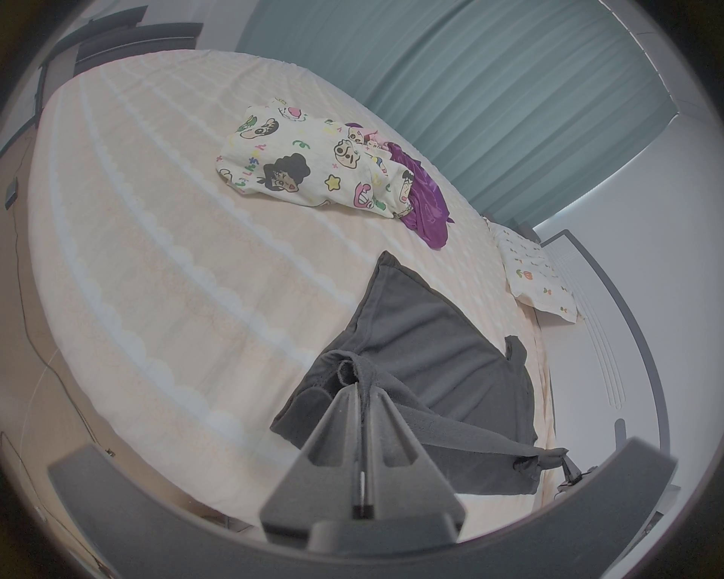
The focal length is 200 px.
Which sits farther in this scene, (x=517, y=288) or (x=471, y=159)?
(x=471, y=159)

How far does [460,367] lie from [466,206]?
38.36 inches

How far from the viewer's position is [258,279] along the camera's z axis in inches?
6.43

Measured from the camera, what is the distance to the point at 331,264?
220 mm

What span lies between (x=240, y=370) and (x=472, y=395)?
1.010ft

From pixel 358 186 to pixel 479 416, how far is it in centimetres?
39.1

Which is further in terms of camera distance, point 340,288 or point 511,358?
point 511,358

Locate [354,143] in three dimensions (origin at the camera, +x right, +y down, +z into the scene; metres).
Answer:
(-0.011, -0.236, 0.270)

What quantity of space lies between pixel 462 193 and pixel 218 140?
161.7 cm

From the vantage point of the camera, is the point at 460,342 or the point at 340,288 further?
the point at 460,342

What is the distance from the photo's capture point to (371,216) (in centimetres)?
31.1

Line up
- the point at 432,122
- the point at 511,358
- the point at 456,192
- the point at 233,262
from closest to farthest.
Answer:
1. the point at 233,262
2. the point at 511,358
3. the point at 456,192
4. the point at 432,122

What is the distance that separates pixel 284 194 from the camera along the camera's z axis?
215 mm

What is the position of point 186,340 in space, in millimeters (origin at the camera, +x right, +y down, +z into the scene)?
(-125, 36, 109)

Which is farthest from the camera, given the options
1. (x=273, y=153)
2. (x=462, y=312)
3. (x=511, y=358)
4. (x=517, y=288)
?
(x=517, y=288)

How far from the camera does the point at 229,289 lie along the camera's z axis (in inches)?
5.68

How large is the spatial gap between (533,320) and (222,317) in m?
1.125

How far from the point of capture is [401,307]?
0.806 ft

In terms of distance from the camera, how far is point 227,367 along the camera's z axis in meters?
0.119

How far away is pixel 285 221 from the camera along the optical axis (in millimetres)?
208

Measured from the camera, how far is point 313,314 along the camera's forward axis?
7.09 inches

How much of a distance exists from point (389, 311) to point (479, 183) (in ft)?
5.152

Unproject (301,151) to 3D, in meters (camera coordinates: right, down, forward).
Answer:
(-0.071, -0.164, 0.197)
